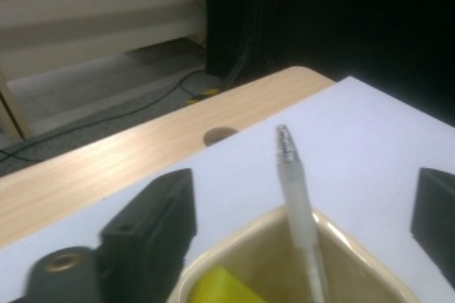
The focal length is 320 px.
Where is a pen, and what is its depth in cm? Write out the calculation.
Position in the image: (302, 225)
Edge pixels: (291, 236), (317, 231)
Apparent size = sqrt((317 - 291)^2 + (236 - 231)^2) = 26 px
Real size ≈ 1.2 cm
Distance from the camera = focal length * real size / apparent size = 320 * 1.2 / 26 = 14.8 cm
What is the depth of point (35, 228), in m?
0.266
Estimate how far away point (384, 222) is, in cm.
29.2
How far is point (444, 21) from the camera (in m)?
0.762
